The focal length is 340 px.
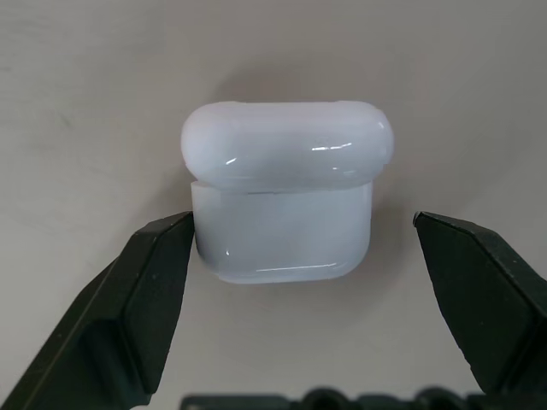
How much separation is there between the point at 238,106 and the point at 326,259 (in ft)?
0.150

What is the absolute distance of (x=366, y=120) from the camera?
0.241 ft

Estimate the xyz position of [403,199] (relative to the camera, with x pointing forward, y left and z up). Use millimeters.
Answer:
(105, -40, 2)

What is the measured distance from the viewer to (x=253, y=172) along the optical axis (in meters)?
0.073

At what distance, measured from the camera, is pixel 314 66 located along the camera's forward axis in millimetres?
96

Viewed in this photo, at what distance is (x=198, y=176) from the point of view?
0.250 ft

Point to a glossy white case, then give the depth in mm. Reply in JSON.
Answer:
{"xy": [287, 192], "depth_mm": 81}

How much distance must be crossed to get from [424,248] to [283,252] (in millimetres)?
40

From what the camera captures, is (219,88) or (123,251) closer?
(123,251)

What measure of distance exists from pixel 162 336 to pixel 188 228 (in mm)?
31

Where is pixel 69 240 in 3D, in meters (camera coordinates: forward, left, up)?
(0.102, 0.063, -0.011)

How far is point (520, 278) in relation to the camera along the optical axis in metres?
0.064

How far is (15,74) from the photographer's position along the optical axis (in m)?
0.092

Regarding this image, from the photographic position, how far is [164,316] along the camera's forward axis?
0.072 meters

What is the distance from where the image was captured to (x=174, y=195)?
10.2 cm

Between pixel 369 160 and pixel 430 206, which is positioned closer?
pixel 369 160

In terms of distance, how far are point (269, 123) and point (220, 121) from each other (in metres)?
0.011
